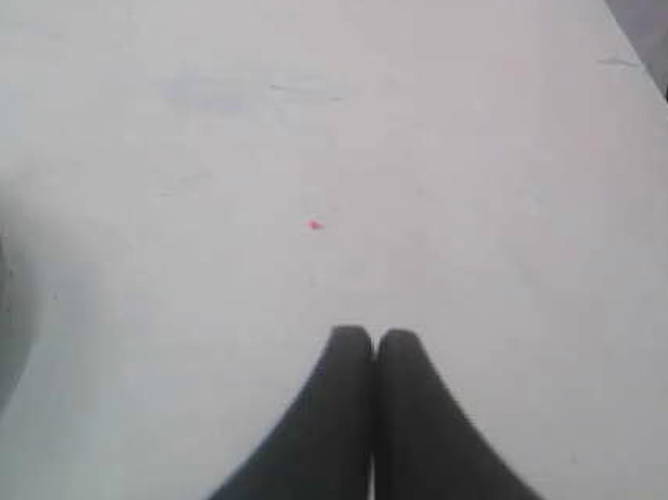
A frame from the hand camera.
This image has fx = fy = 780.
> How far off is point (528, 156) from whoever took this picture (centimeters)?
Approx. 43.7 centimetres.
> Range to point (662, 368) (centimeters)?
Approx. 32.8 centimetres.
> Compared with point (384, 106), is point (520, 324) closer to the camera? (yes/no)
Yes.
